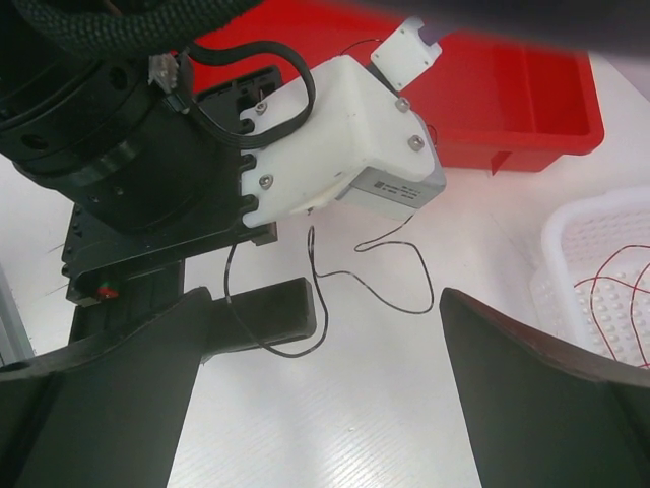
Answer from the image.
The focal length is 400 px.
pixel (324, 154) camera range (inches):
5.2
pixel (190, 440) depth from viewpoint (inches):
13.2
larger camera distance pixel (296, 253) or pixel (504, 421):
pixel (296, 253)
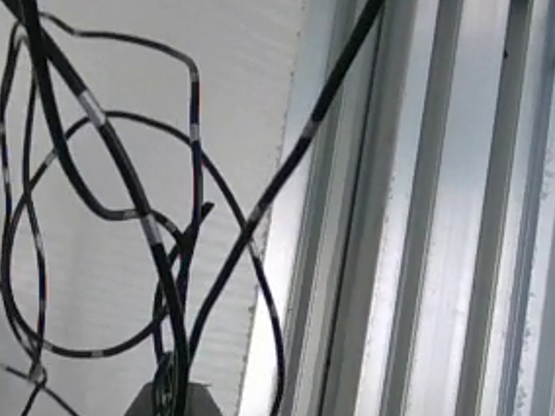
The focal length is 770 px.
pixel (206, 385) camera range (inches):
9.4
pixel (514, 71) depth from viewpoint (inches):
12.1
larger camera distance pixel (55, 288) or pixel (292, 258):
pixel (292, 258)
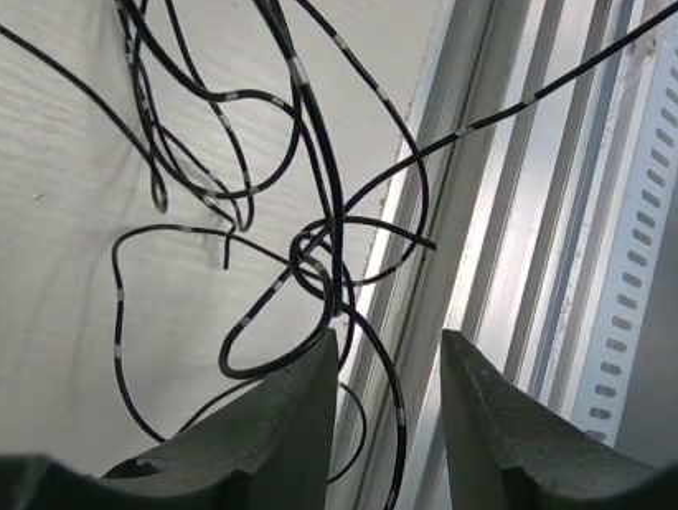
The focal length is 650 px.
pixel (22, 14) camera range (inches):
6.6
pixel (310, 127) depth from viewpoint (inches):
8.3
larger camera distance pixel (376, 2) or pixel (17, 7):
pixel (376, 2)
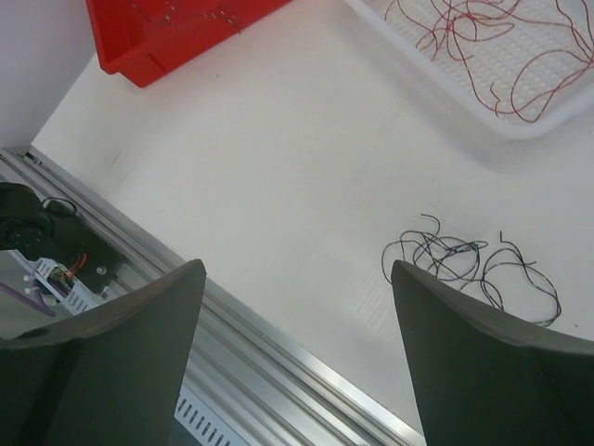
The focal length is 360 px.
pixel (247, 288) camera range (inches):
18.9
pixel (157, 36) depth from viewpoint (inches):
21.5
larger camera distance pixel (238, 294) or pixel (394, 32):
pixel (238, 294)
